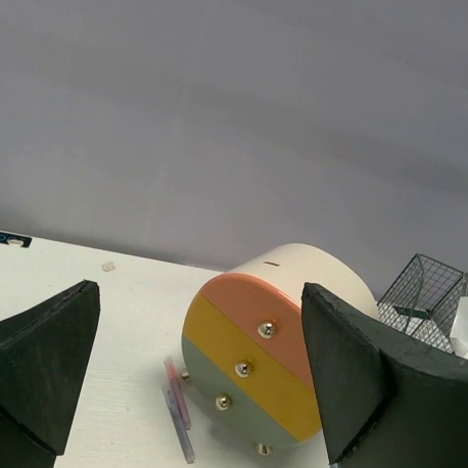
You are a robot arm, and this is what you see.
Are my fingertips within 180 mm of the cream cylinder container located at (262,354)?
no

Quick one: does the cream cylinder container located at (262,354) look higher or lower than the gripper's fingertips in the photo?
lower

